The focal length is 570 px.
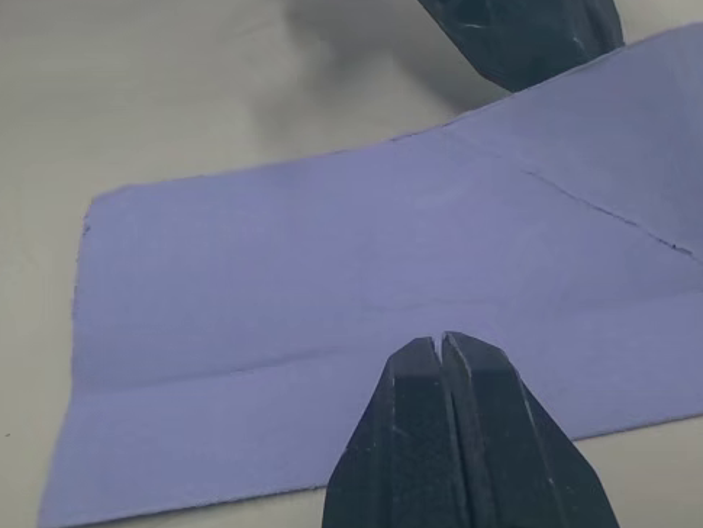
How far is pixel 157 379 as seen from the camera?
0.363 feet

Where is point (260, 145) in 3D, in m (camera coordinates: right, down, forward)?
(-0.024, -0.031, 0.153)

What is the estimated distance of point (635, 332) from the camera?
10.0cm

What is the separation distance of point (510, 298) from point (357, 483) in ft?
0.197

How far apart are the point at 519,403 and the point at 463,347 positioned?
0.014 meters

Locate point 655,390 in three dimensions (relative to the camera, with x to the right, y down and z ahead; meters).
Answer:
(0.052, 0.022, 0.092)

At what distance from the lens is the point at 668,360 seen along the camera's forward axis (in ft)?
0.311

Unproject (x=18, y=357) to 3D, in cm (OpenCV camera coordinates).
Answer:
(-7.0, 2.0, 12.2)

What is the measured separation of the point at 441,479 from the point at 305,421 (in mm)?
43

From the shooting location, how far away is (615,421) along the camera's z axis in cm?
9.0

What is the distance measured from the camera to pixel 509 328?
0.106m

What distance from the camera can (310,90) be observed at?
0.168m

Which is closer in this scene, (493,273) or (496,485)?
(496,485)

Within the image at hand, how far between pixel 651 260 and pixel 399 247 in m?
0.051

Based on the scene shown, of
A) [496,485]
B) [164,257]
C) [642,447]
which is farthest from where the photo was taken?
[164,257]

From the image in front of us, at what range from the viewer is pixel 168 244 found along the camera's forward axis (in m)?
0.132

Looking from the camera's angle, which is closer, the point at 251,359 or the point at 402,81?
the point at 251,359

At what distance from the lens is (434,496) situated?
2.31 inches

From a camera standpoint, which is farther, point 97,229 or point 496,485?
point 97,229

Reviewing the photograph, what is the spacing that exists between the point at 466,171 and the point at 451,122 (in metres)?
0.018

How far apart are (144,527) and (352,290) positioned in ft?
0.186

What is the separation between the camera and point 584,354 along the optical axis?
99 millimetres

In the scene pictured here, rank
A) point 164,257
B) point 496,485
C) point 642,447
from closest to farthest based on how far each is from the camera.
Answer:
point 496,485, point 642,447, point 164,257
